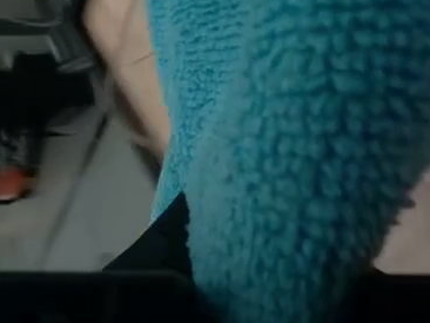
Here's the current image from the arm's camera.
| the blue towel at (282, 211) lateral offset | right 0.4 cm |
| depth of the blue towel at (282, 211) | 5.5 cm |
